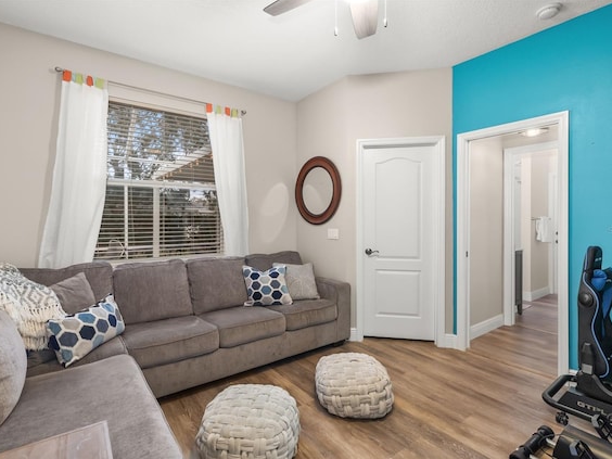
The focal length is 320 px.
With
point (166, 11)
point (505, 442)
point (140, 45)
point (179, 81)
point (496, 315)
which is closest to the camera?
point (505, 442)

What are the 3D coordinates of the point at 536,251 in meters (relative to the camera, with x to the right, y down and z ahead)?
(3.72, 0.35, 5.18)

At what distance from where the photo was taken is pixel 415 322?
3350 millimetres

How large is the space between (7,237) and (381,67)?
3582mm

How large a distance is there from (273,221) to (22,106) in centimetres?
248

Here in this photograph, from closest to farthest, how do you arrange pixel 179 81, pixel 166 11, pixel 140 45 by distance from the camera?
pixel 166 11, pixel 140 45, pixel 179 81

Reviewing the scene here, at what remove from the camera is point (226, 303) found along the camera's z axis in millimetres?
2938

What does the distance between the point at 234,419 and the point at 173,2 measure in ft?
8.73

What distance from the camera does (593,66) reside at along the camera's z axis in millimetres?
2344

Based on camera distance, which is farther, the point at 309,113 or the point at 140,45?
the point at 309,113

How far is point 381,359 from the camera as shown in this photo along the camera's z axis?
2920mm

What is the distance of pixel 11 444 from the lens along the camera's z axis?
1103 mm

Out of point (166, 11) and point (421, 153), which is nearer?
point (166, 11)

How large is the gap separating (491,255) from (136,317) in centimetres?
369

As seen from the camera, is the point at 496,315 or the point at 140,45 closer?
the point at 140,45

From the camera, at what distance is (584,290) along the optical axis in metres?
2.09

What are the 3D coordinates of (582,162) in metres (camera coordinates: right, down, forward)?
(2.05, -0.50, 2.39)

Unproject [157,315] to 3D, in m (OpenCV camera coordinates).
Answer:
(-1.23, 0.71, 2.58)

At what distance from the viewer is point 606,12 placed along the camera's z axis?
2.28m

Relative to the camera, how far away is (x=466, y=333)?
3155mm

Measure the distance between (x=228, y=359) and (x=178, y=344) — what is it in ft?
1.44

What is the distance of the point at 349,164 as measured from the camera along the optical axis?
11.2 feet

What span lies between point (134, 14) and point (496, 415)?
3737 millimetres
